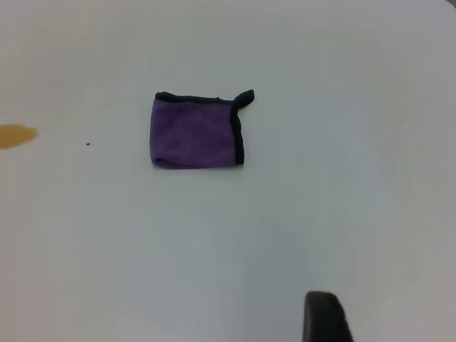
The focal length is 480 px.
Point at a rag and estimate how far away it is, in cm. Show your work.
Position in the image: (197, 132)
Edge pixels: (150, 131), (240, 129)
Size in the image = √((240 − 150)² + (131 − 129)²) = 90 px
True size ≈ 11.1 cm
Depth = focal length × true size ÷ size in the image = 480 × 11.1 ÷ 90 = 59.2 cm
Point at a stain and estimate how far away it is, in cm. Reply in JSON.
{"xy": [12, 137], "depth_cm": 59.3}
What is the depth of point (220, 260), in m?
0.512
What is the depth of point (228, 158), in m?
0.570
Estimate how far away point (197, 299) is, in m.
0.488
